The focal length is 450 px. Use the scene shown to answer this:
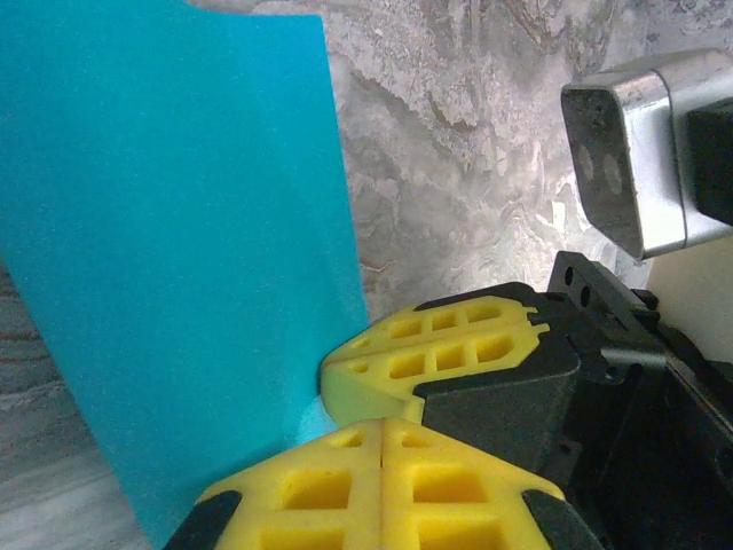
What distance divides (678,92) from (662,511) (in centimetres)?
8.9

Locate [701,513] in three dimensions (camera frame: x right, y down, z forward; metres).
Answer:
(0.070, 0.051, 0.095)

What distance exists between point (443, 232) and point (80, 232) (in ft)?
0.443

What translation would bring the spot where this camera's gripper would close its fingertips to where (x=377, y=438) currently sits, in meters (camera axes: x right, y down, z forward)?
(0.000, -0.006, -0.013)

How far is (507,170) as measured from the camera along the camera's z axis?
225mm

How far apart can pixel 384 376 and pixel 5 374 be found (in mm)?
80

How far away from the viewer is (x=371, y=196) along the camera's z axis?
0.144 m

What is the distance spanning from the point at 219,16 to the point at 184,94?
19mm

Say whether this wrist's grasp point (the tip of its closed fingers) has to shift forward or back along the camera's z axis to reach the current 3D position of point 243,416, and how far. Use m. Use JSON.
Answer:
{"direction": "forward", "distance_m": 0.020}

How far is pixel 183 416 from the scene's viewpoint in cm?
9.9

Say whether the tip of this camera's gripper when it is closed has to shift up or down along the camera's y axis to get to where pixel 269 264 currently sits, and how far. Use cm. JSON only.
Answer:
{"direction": "up", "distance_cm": 3.8}

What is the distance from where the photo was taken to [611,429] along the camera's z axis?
11.3 centimetres

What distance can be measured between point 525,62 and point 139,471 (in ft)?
0.749

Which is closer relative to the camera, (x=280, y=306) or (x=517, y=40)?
(x=280, y=306)

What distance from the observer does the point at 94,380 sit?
0.084m

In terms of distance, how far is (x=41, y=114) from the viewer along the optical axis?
70 mm

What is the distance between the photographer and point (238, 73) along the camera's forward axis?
97mm

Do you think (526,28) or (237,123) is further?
(526,28)

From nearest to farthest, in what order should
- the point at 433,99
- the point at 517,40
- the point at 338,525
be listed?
the point at 338,525
the point at 433,99
the point at 517,40

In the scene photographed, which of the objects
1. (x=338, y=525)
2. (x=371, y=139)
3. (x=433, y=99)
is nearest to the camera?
(x=338, y=525)

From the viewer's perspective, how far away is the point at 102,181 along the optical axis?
7.8 centimetres

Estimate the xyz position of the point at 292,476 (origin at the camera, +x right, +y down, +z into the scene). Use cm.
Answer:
(-1.2, 3.1, 7.0)

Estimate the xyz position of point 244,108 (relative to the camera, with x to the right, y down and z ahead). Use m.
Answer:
(-0.028, -0.037, 0.100)

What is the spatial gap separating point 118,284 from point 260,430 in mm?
56

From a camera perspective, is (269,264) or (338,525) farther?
(269,264)

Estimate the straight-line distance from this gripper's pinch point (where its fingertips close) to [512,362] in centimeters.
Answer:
4.0

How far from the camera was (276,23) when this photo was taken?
0.336 ft
